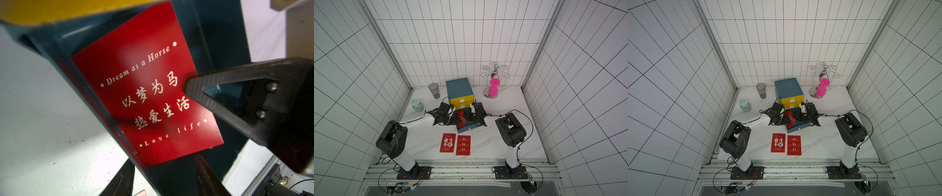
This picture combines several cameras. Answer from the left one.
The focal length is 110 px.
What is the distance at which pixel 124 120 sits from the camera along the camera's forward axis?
114mm

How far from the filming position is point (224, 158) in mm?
134

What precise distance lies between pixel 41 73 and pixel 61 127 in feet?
0.152

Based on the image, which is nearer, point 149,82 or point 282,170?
point 149,82

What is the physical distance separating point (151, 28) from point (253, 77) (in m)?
0.087

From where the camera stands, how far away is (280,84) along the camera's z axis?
0.080 m

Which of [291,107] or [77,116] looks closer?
[291,107]

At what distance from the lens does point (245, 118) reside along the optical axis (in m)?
0.101

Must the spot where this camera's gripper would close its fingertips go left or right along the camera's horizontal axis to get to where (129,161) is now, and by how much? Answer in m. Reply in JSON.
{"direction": "left", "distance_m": 0.026}

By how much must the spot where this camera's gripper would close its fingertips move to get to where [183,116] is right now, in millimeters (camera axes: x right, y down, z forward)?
(22, -34, 16)

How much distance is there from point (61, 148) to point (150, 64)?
11.2 centimetres

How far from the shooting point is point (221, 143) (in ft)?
0.388

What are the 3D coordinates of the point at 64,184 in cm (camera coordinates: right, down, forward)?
(-9.5, 7.8, 10.6)

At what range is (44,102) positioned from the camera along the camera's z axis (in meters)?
0.095

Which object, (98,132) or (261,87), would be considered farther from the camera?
(98,132)

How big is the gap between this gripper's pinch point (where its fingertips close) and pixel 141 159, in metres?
0.042

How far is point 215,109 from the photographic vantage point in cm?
9.7

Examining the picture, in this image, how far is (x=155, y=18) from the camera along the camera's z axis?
0.292 ft

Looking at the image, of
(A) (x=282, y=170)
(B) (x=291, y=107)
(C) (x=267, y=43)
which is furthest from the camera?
(A) (x=282, y=170)

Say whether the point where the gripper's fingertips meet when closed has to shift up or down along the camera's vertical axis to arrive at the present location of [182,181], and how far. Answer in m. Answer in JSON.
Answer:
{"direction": "down", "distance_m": 0.045}

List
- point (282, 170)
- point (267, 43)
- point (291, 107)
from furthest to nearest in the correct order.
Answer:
1. point (282, 170)
2. point (267, 43)
3. point (291, 107)

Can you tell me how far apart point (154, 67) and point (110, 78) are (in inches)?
1.61

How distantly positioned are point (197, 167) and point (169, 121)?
4.5 centimetres

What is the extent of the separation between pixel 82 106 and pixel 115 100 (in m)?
0.035

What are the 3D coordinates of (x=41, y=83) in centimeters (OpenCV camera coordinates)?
(-10.2, -1.3, 9.3)

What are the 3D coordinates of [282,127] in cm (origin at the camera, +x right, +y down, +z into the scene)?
(9.2, 2.1, 8.4)

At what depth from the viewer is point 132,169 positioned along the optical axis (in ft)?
0.299
